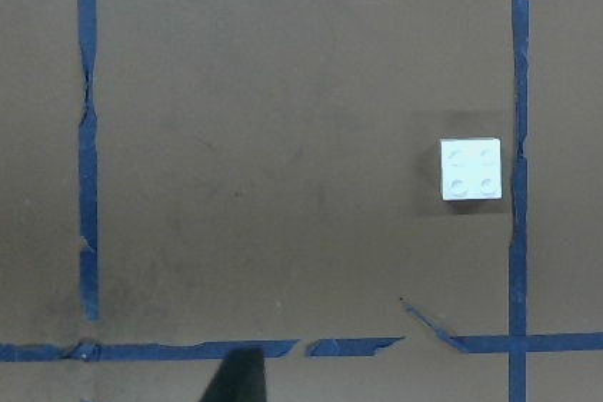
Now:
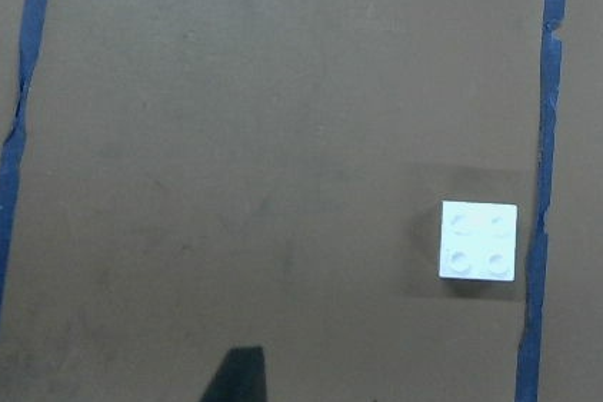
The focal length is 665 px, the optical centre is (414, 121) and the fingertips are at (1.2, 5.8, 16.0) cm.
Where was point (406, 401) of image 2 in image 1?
[425, 295]
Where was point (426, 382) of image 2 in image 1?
[439, 280]
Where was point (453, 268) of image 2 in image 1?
[453, 192]
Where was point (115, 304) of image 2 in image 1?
[188, 243]
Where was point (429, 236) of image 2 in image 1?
[432, 169]
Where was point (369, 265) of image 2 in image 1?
[386, 195]
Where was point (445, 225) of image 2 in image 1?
[444, 159]
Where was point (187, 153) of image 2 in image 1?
[230, 120]
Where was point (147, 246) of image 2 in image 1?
[207, 196]
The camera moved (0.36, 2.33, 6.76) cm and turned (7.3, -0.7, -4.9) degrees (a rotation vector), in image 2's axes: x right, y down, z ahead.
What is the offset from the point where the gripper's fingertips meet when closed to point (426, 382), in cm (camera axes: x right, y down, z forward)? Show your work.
Match in image 1: (439, 280)
Lens distortion: small
Without the rotation = (439, 280) rotated by (-7.3, 0.7, 4.9) degrees = (430, 375)
Shift in y = 375 − 382 = -7 px, too small to triangulate
Depth ≈ 29.4 cm
Right of the camera = (x − centre x) × depth / focal length = (426 − 414) × 29.4 / 665 = 0.5 cm
Down from the camera = (y − centre y) × depth / focal length = (382 − 121) × 29.4 / 665 = 11.5 cm
From the fingertips = (right, down, depth) − fingertips = (0.5, 11.5, 29.4) − (1.2, 5.8, 16.0) = (-0.7, 5.7, 13.4) cm
Between the fingers? no
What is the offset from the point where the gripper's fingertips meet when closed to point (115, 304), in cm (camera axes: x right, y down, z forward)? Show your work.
Match in image 1: (188, 243)
Lens distortion: small
Without the rotation = (188, 243) rotated by (-7.3, 0.7, 4.9) degrees = (177, 312)
Shift in x = 177 − 115 = 62 px
Pixels from centre = 177 − 414 = -237 px
Depth = (focal length × move right − pixels from centre × move ahead) / shift = (665 × 0.36 − (-237) × 6.76) / 62 = (239.4 − (-1602.12)) / 62 = 1841.52 / 62 = 29.7 cm
Right of the camera = (x − centre x) × depth / focal length = (115 − 414) × 29.7 / 665 = -13.4 cm
Down from the camera = (y − centre y) × depth / focal length = (304 − 121) × 29.7 / 665 = 8.2 cm
From the fingertips = (right, down, depth) − fingertips = (-13.4, 8.2, 29.7) − (1.2, 5.8, 16.0) = (-14.6, 2.4, 13.7) cm
Between the fingers? no
